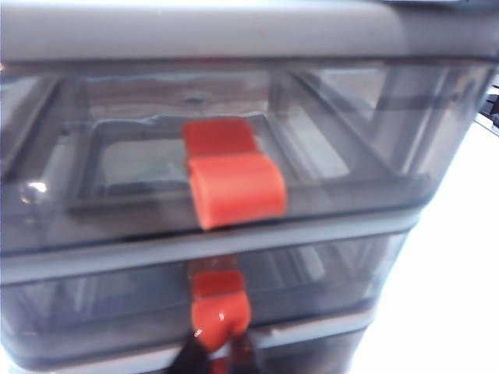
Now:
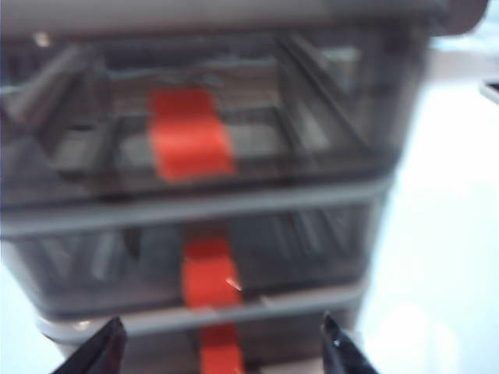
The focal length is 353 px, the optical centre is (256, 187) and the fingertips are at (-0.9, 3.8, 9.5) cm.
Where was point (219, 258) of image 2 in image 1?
[234, 295]
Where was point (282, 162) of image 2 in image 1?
[309, 194]
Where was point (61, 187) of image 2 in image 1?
[65, 227]
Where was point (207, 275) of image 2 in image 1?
[222, 316]
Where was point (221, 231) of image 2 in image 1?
[232, 264]
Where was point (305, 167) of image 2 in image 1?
[336, 200]
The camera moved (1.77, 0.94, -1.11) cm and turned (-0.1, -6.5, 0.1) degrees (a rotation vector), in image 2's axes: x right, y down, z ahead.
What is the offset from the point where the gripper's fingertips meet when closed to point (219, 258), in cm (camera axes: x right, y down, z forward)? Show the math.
Match in image 1: (234, 295)
Lens distortion: small
Without the rotation = (234, 295) rotated by (0.1, 6.5, -0.1) degrees = (274, 294)
Parallax in x = 274 - 219 = 55 px
Pixels from centre = 274 - 256 = 18 px
Depth = (focal length · move right - pixels from centre · move ahead) / parallax = (353 · 1.77 - 18 · (-1.11)) / 55 = (624.81 - (-19.98)) / 55 = 644.79 / 55 = 11.7 cm
Right of the camera = (x - centre x) · depth / focal length = (219 - 256) · 11.7 / 353 = -1.2 cm
Down from the camera = (y - centre y) · depth / focal length = (258 - 187) · 11.7 / 353 = 2.4 cm
From the fingertips = (right, down, depth) - fingertips = (-1.2, 2.4, 11.7) - (-0.9, 3.8, 9.5) = (-0.3, -1.4, 2.2) cm
If I closed now, would that point be between the fingertips? no
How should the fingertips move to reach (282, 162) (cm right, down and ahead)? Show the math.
Match in image 1: (309, 194)
Lens distortion: small
Without the rotation = (309, 194) rotated by (0.1, 6.5, -0.1) degrees = (351, 193)
Parallax in x = 351 - 282 = 69 px
Pixels from centre = 351 - 256 = 95 px
Depth = (focal length · move right - pixels from centre · move ahead) / parallax = (353 · 1.77 - 95 · (-1.11)) / 69 = (624.81 - (-105.45)) / 69 = 730.26 / 69 = 10.6 cm
Right of the camera = (x - centre x) · depth / focal length = (282 - 256) · 10.6 / 353 = 0.8 cm
Down from the camera = (y - centre y) · depth / focal length = (162 - 187) · 10.6 / 353 = -0.8 cm
From the fingertips = (right, down, depth) - fingertips = (0.8, -0.8, 10.6) - (-0.9, 3.8, 9.5) = (1.7, -4.6, 1.1) cm
If I closed now, would that point be between the fingertips? no
